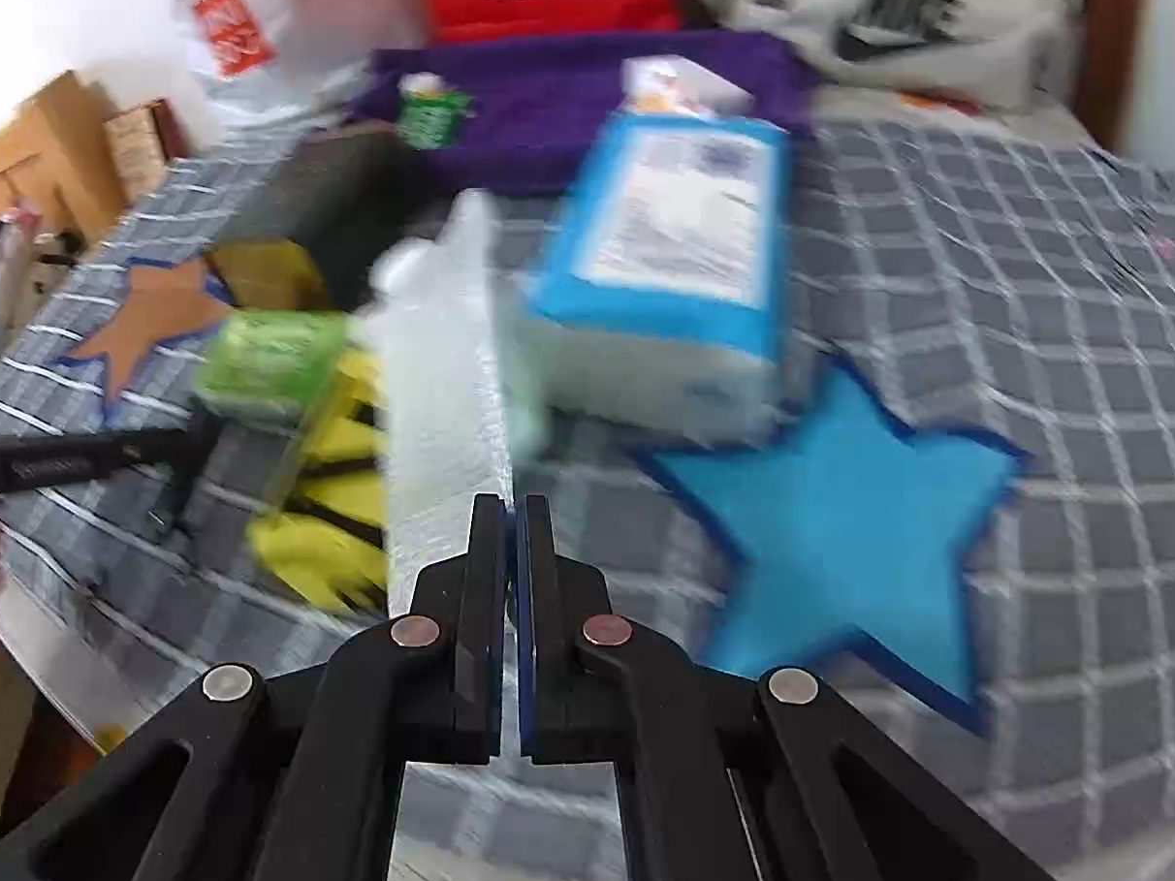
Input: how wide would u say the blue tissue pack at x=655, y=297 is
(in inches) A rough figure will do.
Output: 4 inches
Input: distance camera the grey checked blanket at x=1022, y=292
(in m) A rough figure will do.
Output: 0.22 meters
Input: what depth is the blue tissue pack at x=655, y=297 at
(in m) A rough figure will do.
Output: 0.20 meters
